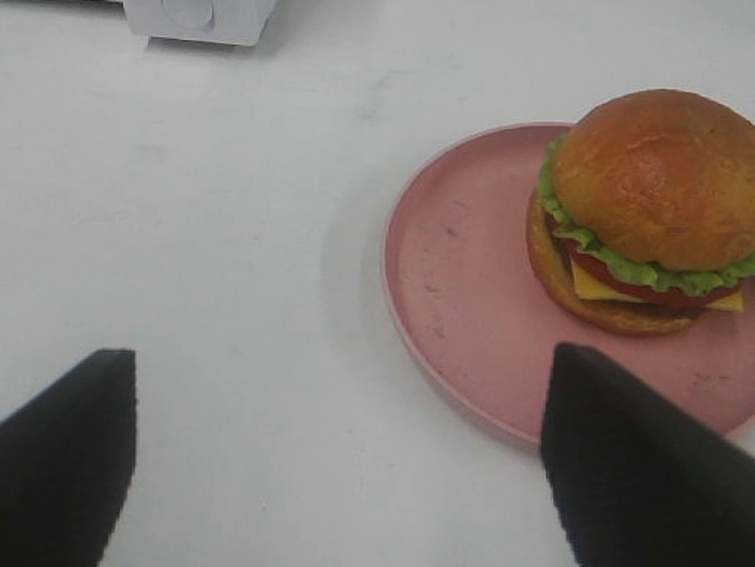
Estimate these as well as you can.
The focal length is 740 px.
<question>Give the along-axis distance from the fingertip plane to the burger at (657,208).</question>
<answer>21.2 centimetres.</answer>
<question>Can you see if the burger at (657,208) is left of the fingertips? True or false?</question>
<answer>False.</answer>
